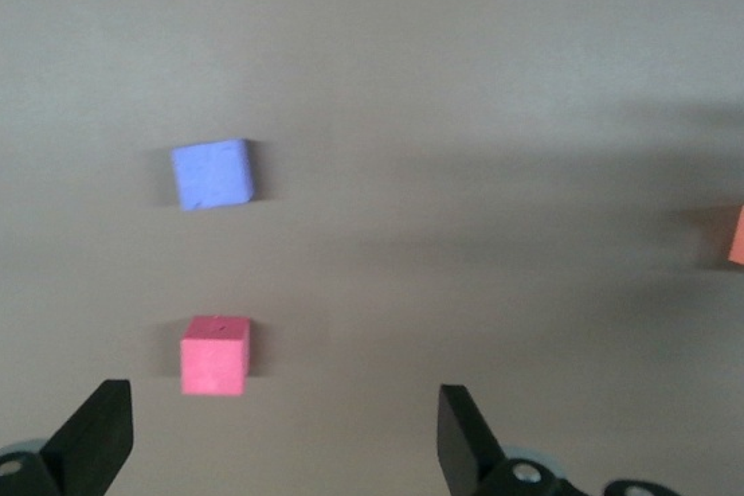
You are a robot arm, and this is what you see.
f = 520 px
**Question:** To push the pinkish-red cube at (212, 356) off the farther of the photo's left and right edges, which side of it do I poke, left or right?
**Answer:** left

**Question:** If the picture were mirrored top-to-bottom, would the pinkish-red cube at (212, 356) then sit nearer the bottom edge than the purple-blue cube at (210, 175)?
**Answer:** no

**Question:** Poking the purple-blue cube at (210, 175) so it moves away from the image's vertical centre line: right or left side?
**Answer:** right

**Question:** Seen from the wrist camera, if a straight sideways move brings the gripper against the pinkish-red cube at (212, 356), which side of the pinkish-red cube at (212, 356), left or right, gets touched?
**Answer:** right

